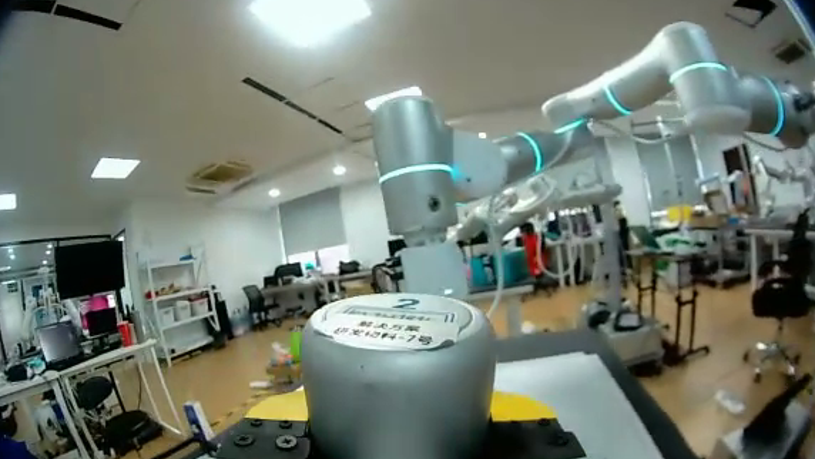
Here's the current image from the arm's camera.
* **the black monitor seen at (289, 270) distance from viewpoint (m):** 5.512
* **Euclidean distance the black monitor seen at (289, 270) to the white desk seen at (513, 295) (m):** 4.924
